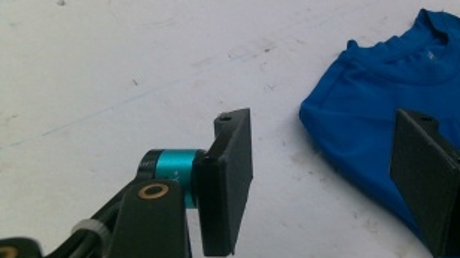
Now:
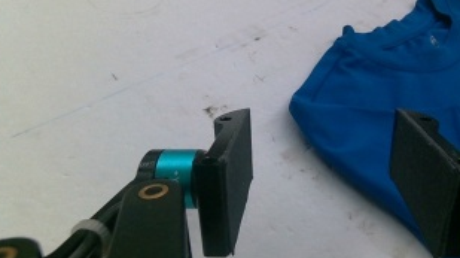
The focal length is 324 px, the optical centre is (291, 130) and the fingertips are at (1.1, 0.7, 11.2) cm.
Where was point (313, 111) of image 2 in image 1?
[320, 118]
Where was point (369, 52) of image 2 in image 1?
[372, 65]
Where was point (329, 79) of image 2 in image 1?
[335, 89]
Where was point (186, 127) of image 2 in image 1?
[202, 130]
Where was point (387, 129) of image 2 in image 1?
[389, 133]
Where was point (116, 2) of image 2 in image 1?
[135, 13]
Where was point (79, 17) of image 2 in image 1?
[101, 26]
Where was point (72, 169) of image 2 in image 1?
[98, 166]
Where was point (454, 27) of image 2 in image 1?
[451, 44]
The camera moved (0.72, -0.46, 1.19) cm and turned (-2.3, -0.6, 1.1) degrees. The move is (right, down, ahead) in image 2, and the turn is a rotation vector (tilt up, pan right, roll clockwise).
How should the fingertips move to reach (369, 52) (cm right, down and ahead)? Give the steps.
In image 1: (372, 65)
Lens distortion: small
With the camera's turn undone = (372, 65) rotated by (2.3, 0.6, -1.1) degrees = (375, 50)
Parallax in x = 375 - 369 = 6 px, too small to triangulate
Depth ≈ 22.8 cm
Right of the camera = (x - centre x) × depth / focal length = (369 - 291) × 22.8 / 324 = 5.5 cm
Down from the camera = (y - centre y) × depth / focal length = (52 - 130) × 22.8 / 324 = -5.5 cm
From the fingertips = (right, down, depth) - fingertips = (5.5, -5.5, 22.8) - (1.1, 0.7, 11.2) = (4.4, -6.2, 11.6) cm
Would closing now pinch that exact spot? no
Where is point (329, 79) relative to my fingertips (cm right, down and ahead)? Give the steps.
In image 1: (335, 89)
Lens distortion: small
With the camera's turn undone = (335, 89) rotated by (2.3, 0.6, -1.1) degrees = (338, 75)
Parallax in x = 338 - 329 = 9 px, too small to triangulate
Depth ≈ 20.7 cm
Right of the camera = (x - centre x) × depth / focal length = (329 - 291) × 20.7 / 324 = 2.4 cm
Down from the camera = (y - centre y) × depth / focal length = (79 - 130) × 20.7 / 324 = -3.3 cm
From the fingertips = (right, down, depth) - fingertips = (2.4, -3.3, 20.7) - (1.1, 0.7, 11.2) = (1.3, -4.0, 9.5) cm
Would closing now pinch that exact spot? no
